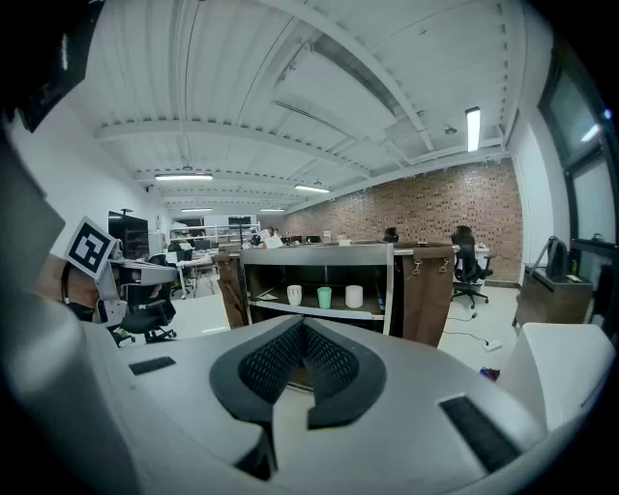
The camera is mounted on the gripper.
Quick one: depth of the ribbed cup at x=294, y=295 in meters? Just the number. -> 0.71
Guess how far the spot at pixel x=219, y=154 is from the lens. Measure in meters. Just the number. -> 2.28
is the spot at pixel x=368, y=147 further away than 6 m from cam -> no
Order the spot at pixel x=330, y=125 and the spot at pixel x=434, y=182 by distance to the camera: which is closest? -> spot at pixel x=330, y=125
